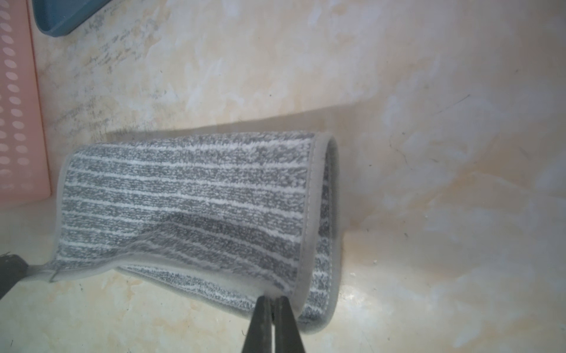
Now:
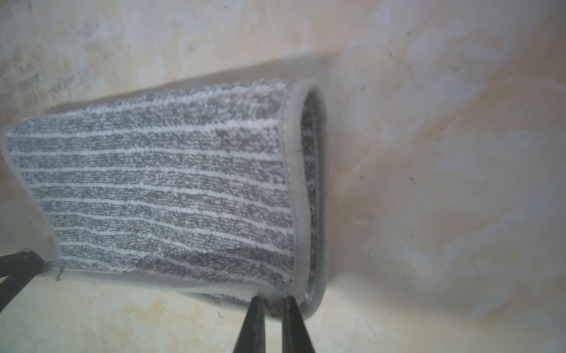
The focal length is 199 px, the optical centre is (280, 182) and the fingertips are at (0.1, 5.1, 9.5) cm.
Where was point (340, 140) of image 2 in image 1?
[352, 200]
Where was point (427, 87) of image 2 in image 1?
[416, 171]
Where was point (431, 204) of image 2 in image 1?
[421, 255]
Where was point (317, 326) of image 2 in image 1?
[327, 347]
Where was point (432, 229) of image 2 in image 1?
[421, 274]
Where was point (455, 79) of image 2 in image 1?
[436, 168]
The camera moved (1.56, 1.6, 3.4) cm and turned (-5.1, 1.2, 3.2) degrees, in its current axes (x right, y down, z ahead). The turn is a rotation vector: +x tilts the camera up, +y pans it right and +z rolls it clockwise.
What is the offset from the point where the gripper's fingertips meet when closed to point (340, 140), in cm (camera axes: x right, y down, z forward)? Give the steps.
Same point in image 1: (352, 200)
Lens distortion: small, but non-square pixels can throw off triangulation
Depth: about 9.8 cm
Right of the camera: about 3.0 cm
Down from the camera: about -1.9 cm
From the fingertips = (right, down, depth) - fingertips = (3.0, -1.9, 9.8) - (0.1, 5.1, 9.5) = (2.9, -7.0, 0.3) cm
Would closing now pinch that exact spot? no
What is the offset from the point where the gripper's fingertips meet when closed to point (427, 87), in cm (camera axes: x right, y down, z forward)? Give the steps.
Same point in image 1: (416, 171)
Lens distortion: small
Without the rotation = (416, 171) rotated by (5.1, -1.2, -3.2) degrees = (410, 146)
Shift in y = 146 - 87 = 59 px
Pixels from centre = 146 - 182 = -36 px
Depth = (focal length * move down - pixels from centre * move ahead) / shift = (199 * 1.6 - (-36) * 3.4) / 59 = (318.4 - (-122.4)) / 59 = 440.8 / 59 = 7.5 cm
Right of the camera: about 5.5 cm
Down from the camera: about -3.4 cm
From the fingertips = (right, down, depth) - fingertips = (5.5, -3.4, 7.5) - (0.1, 5.1, 9.5) = (5.4, -8.5, -2.0) cm
Would closing now pinch that exact spot? no
